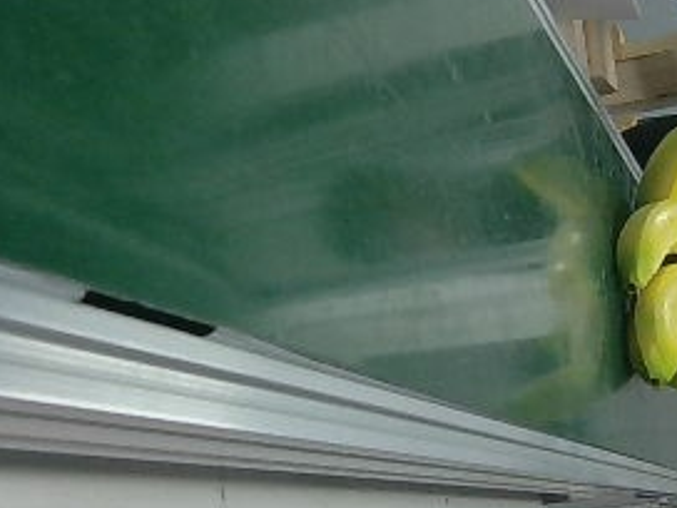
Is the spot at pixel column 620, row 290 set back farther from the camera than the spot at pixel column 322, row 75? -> yes
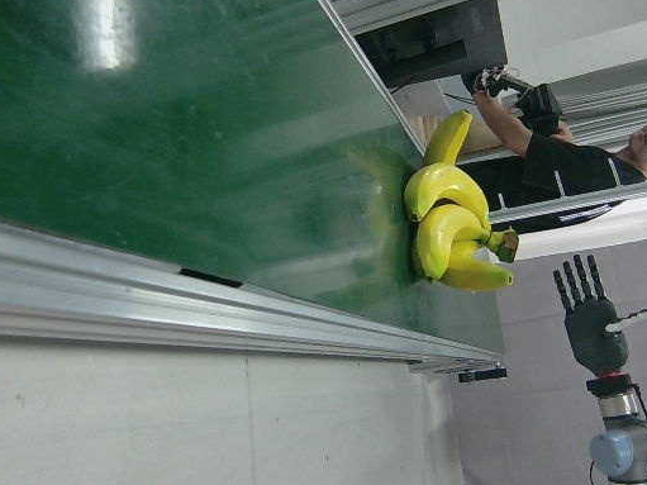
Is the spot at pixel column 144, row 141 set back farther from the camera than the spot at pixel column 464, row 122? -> no
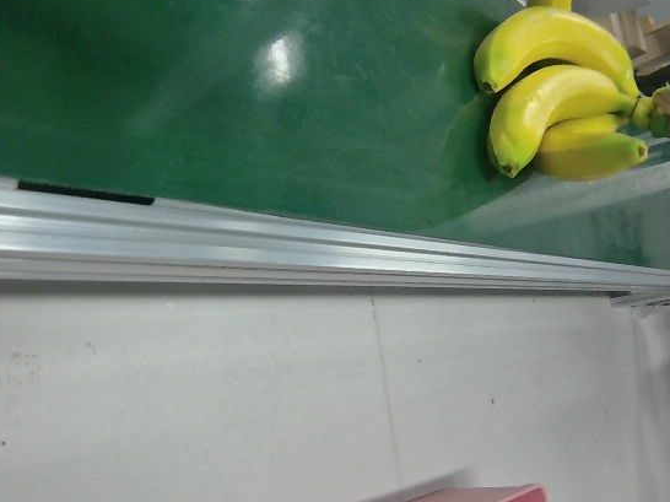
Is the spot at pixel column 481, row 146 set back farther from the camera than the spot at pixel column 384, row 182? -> yes
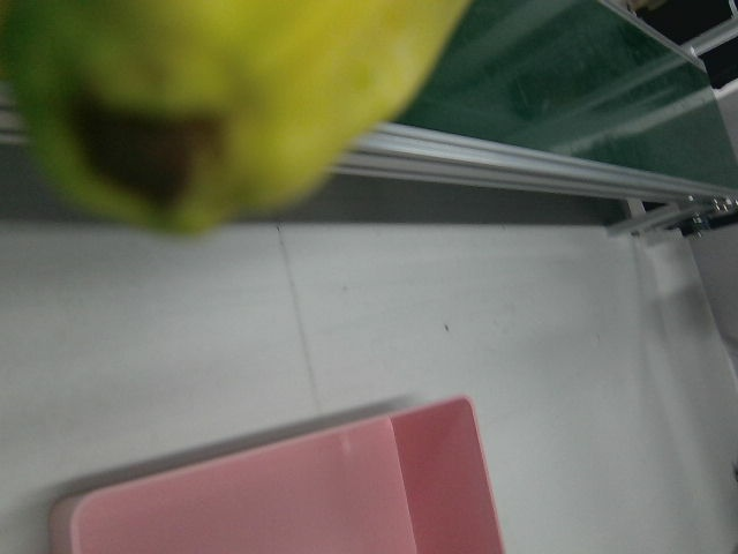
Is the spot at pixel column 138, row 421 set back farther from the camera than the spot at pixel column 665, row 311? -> no
